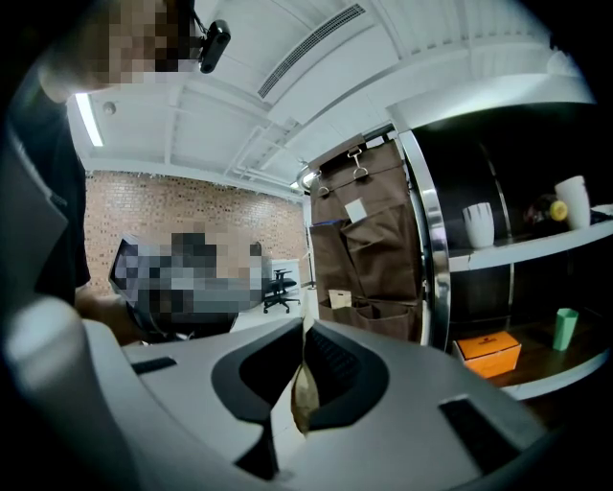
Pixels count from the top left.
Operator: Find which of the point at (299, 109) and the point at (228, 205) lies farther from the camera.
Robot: The point at (228, 205)
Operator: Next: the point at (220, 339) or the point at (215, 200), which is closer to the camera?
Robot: The point at (220, 339)
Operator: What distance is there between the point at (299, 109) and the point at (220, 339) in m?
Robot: ~2.15 m
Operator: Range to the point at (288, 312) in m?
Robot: ~1.98 m
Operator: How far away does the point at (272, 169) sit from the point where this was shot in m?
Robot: ~2.80 m
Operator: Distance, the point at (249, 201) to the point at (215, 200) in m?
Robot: ~0.70 m
